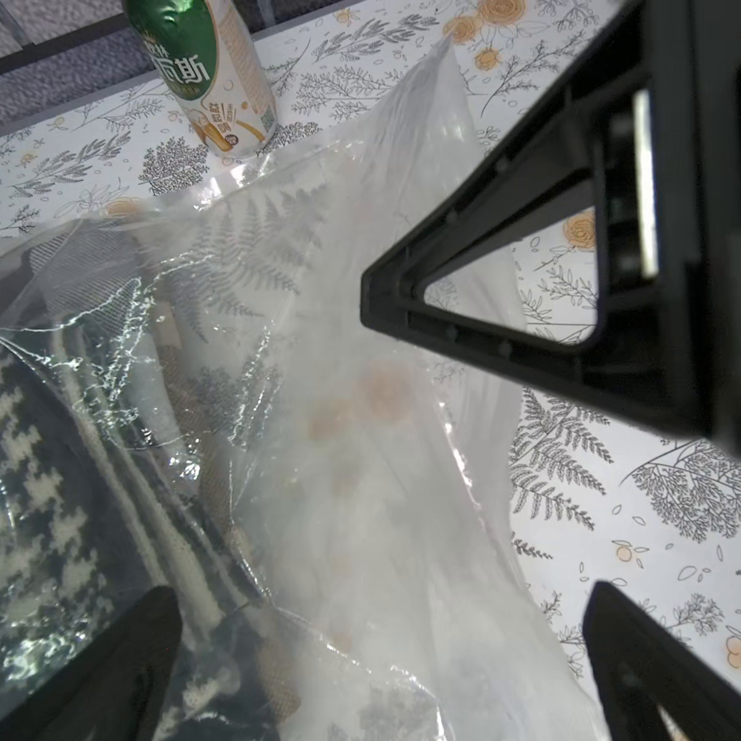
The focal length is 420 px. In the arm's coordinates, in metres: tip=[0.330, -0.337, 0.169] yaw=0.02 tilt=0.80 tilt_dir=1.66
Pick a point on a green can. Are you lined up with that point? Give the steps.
Green can: pixel (194, 34)
Spot straight below the gripper: (394, 552)
Offset right in the picture: about -0.108 m
Offset up in the picture: about 0.267 m
Picture right, in the arm's axes = (cos(yaw), sin(yaw)) = (cos(0.02), sin(0.02)) = (1.000, 0.020)
Picture up, in the arm's axes = (-sin(yaw), cos(yaw)) = (-0.020, 1.000)
Move = offset right * picture right + offset up * picture up = -0.108 * (1.000, 0.020) + 0.267 * (-0.020, 1.000) = (-0.113, 0.265) m
New position = tip + move = (0.330, -0.337) + (-0.113, 0.265) = (0.217, -0.072) m
Distance to move = sqrt((-0.113)^2 + 0.265^2) = 0.288 m
Lined up (within 0.02 m)? 0.288 >= 0.02, so no
